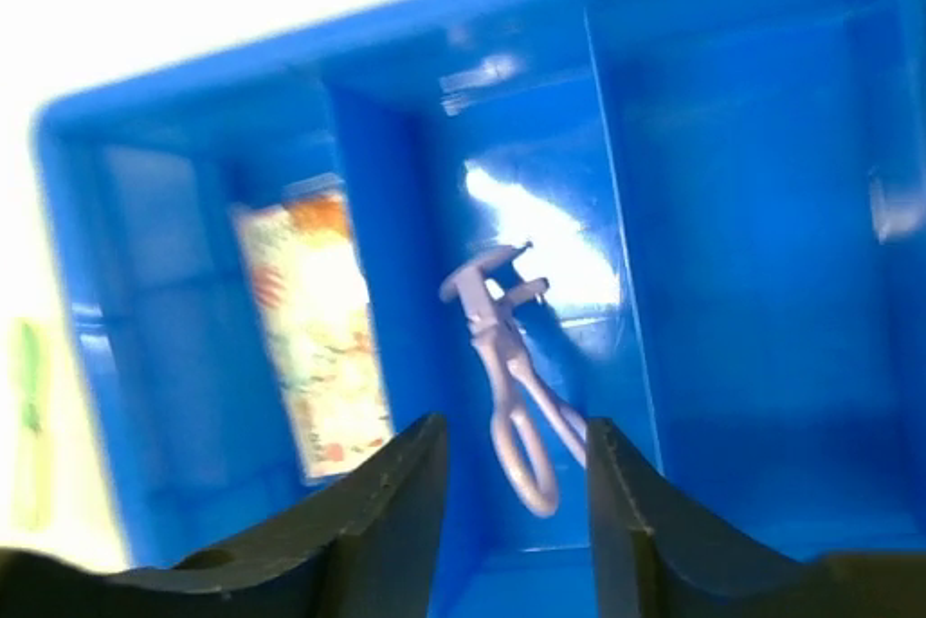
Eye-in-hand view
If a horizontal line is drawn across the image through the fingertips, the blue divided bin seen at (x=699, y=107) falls above it.
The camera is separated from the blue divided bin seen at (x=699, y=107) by 0.245m.
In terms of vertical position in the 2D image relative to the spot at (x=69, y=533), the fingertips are further up.
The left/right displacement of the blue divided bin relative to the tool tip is 0.060m right.
